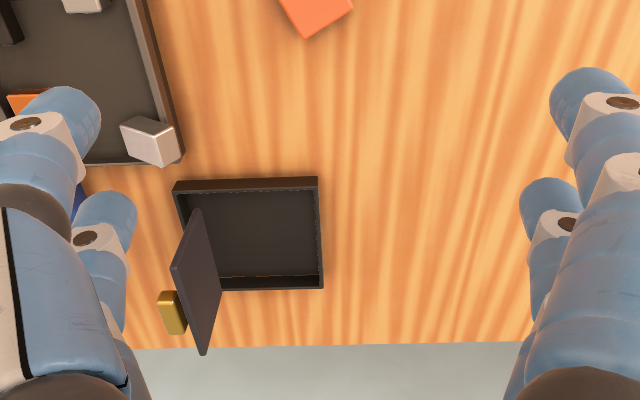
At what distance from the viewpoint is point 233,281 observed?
0.540 meters

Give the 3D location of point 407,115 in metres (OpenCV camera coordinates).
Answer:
(0.087, -0.084, 0.419)

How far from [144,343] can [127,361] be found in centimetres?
61.7

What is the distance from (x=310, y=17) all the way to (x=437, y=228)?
28.4 cm

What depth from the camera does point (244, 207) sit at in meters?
0.483

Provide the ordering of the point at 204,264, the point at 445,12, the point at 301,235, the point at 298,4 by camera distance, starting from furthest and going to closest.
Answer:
the point at 301,235, the point at 204,264, the point at 445,12, the point at 298,4

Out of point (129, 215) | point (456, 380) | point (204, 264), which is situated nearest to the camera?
point (129, 215)

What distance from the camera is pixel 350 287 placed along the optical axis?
22.20 inches

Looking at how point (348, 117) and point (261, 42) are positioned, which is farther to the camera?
point (348, 117)

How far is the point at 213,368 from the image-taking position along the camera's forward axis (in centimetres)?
138.7

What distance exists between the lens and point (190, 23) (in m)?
0.371

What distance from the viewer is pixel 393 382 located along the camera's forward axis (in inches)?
51.91

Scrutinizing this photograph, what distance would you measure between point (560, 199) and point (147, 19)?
0.355 meters

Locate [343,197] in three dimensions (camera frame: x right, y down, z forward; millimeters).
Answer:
(27, -3, 478)

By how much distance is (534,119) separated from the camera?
42.1cm

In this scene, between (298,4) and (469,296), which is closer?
(298,4)

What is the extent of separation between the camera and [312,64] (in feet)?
1.282

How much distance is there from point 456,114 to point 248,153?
0.216 meters

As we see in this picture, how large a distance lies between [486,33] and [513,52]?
0.108 feet

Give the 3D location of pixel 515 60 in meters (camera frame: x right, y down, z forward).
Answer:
(0.180, -0.128, 0.387)

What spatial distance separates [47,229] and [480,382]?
146.2cm

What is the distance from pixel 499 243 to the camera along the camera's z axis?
1.695ft

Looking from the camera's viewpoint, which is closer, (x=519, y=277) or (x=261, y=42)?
(x=261, y=42)
